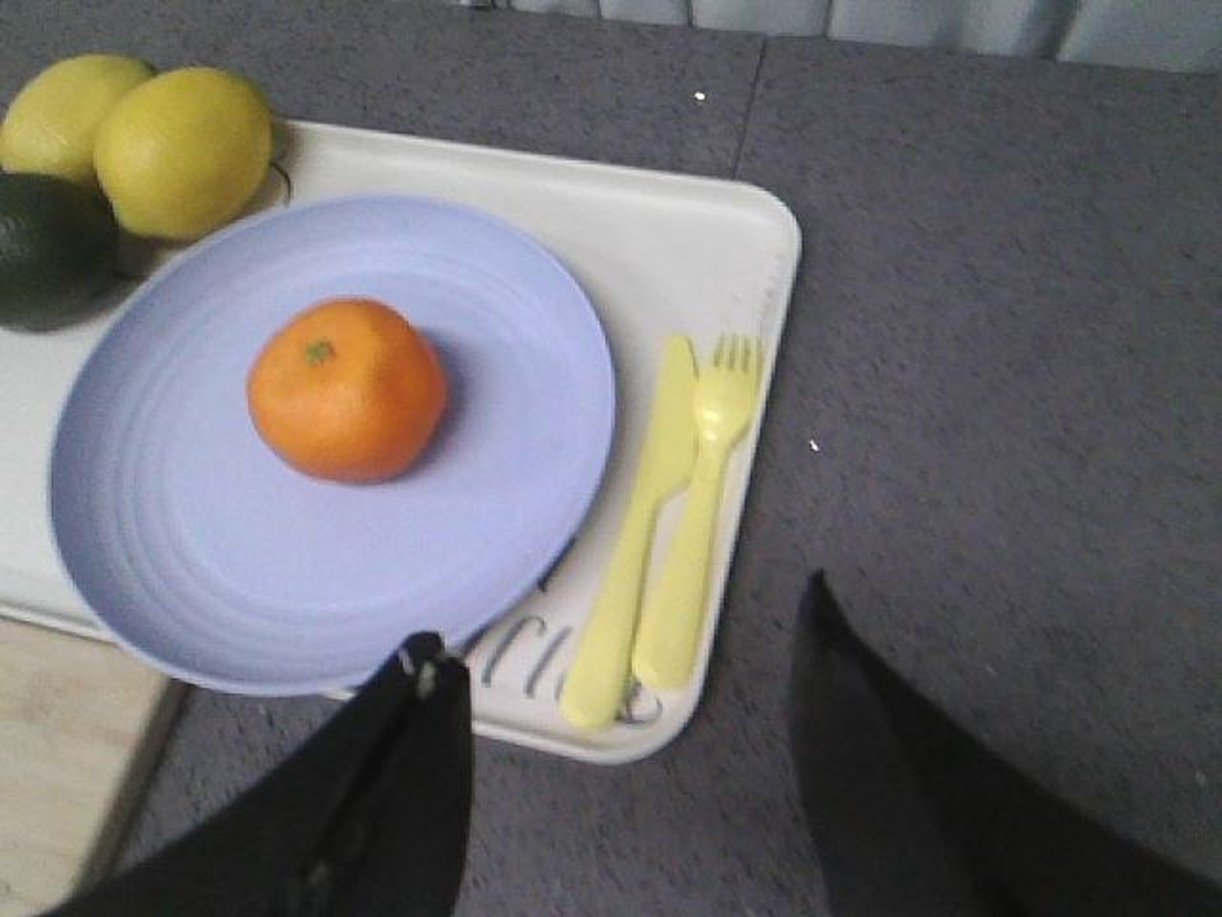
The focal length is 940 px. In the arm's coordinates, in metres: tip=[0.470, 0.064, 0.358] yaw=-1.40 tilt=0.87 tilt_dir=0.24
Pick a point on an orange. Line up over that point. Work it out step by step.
Orange: at (346, 386)
Spot straight below the gripper: (691, 867)
Gap right in the image ≈ -0.111 m
Gap up in the image ≈ 0.150 m
Image right, in the arm's axes = (cos(yaw), sin(yaw)) = (cos(-1.40), sin(-1.40)) = (0.170, -0.985)
Image up, in the arm's axes = (-sin(yaw), cos(yaw)) = (0.985, 0.170)
Move = gap right × image right + gap up × image up = -0.111 × (0.170, -0.985) + 0.150 × (0.985, 0.170) = (0.129, 0.135) m
Target = tip + move = (0.470, 0.064) + (0.129, 0.135) = (0.599, 0.199) m
Length of the move = √(0.129² + 0.135²) = 0.187 m
Already lined up (within 0.02 m)? 0.187 ≥ 0.02, so no
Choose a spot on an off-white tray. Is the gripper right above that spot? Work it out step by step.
Off-white tray: at (673, 253)
Spot straight below the gripper: (691, 867)
Gap right in the image ≈ 0.007 m
Gap up in the image ≈ 0.250 m
Image right, in the arm's axes = (cos(yaw), sin(yaw)) = (cos(-1.40), sin(-1.40)) = (0.170, -0.985)
Image up, in the arm's axes = (-sin(yaw), cos(yaw)) = (0.985, 0.170)
Move = gap right × image right + gap up × image up = 0.007 × (0.170, -0.985) + 0.250 × (0.985, 0.170) = (0.247, 0.036) m
Target = tip + move = (0.470, 0.064) + (0.247, 0.036) = (0.717, 0.100) m
Length of the move = √(0.247² + 0.036²) = 0.250 m
Lined up (within 0.02 m)? 0.250 ≥ 0.02, so no
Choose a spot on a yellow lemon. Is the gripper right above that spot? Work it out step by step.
Yellow lemon: at (184, 144)
Spot straight below the gripper: (691, 867)
Gap right in the image ≈ -0.196 m
Gap up in the image ≈ 0.276 m
Image right, in the arm's axes = (cos(yaw), sin(yaw)) = (cos(-1.40), sin(-1.40)) = (0.170, -0.985)
Image up, in the arm's axes = (-sin(yaw), cos(yaw)) = (0.985, 0.170)
Move = gap right × image right + gap up × image up = -0.196 × (0.170, -0.985) + 0.276 × (0.985, 0.170) = (0.239, 0.240) m
Target = tip + move = (0.470, 0.064) + (0.239, 0.240) = (0.709, 0.304) m
Length of the move = √(0.239² + 0.240²) = 0.339 m
Lined up (within 0.02 m)? 0.339 ≥ 0.02, so no
